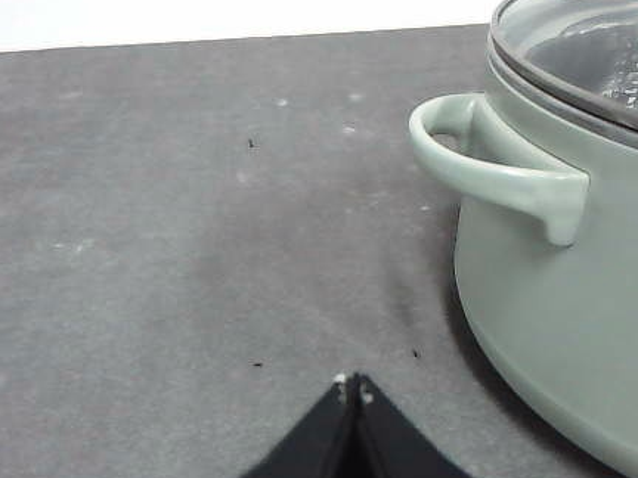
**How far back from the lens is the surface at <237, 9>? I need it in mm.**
725 mm

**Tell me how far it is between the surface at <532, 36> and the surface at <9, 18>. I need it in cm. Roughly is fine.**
61 cm

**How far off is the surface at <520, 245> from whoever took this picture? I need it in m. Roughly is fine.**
0.22 m

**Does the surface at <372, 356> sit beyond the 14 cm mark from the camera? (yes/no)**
Yes

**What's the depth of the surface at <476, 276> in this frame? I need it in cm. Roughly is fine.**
27 cm

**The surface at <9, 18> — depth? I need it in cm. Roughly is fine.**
71 cm

